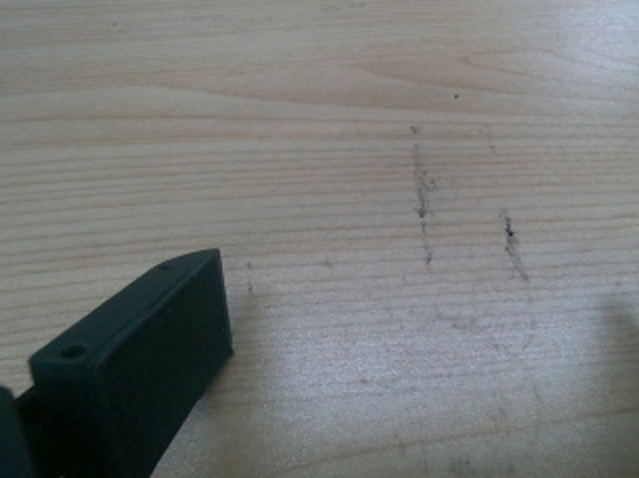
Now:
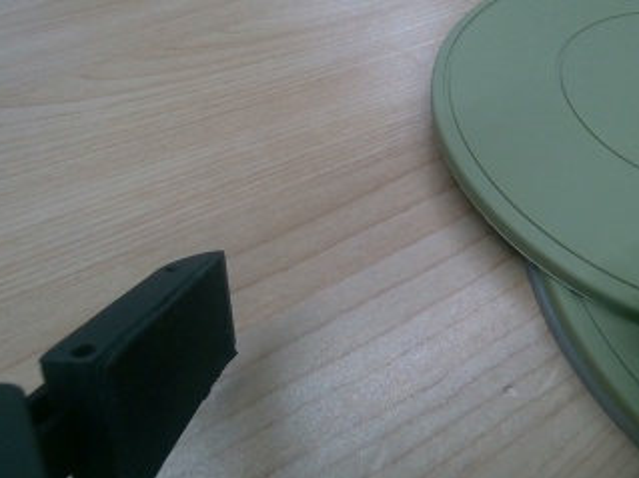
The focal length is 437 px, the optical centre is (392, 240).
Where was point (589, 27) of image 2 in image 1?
out of view
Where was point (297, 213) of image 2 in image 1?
out of view
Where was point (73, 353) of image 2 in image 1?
on the gripper
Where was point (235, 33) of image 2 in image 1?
out of view
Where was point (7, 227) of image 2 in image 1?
out of view
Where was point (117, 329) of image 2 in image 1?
on the gripper
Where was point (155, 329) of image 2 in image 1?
on the gripper
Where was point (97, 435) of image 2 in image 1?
on the gripper
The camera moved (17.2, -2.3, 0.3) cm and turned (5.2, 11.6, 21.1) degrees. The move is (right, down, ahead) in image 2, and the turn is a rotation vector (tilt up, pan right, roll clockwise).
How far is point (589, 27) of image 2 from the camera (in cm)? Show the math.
Match in image 1: out of view, so can't triangulate
Depth ~ 14.4 cm
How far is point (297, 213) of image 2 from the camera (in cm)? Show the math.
Match in image 1: out of view, so can't triangulate
Depth ~ 12.8 cm
